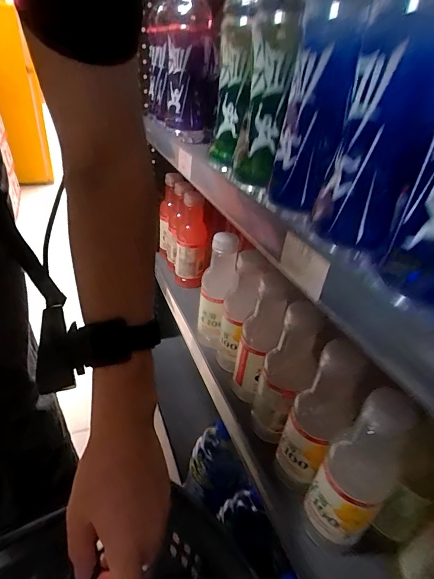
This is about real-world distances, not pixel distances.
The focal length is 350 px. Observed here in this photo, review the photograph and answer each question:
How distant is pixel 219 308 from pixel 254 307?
118mm

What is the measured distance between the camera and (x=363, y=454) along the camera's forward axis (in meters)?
0.35

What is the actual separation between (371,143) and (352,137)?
16mm

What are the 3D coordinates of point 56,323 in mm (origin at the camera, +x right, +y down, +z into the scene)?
(-136, 28, 297)

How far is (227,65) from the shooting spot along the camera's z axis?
0.37 m

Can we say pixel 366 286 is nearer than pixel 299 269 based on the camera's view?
Yes

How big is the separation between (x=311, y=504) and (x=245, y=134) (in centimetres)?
38.2

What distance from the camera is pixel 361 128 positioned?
0.710ft

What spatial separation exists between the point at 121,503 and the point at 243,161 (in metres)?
0.31

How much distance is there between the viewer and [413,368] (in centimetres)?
19.8

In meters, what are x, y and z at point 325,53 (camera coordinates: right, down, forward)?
(0.075, -0.163, 0.244)

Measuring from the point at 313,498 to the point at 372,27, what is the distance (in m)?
0.40

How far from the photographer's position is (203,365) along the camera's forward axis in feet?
1.88

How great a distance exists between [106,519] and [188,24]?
0.60 metres

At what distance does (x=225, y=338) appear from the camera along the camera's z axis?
548 millimetres

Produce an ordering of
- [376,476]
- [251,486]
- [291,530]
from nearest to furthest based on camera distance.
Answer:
[376,476] → [291,530] → [251,486]

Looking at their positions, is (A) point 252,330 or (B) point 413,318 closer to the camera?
(B) point 413,318

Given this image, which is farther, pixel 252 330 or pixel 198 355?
pixel 198 355

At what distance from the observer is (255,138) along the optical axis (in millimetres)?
333

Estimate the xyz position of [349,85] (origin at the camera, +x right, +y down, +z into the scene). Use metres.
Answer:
(0.087, -0.133, 0.229)

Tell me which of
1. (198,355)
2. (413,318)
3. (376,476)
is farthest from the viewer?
(198,355)

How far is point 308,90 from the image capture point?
25.7cm

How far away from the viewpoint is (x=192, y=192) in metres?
0.67
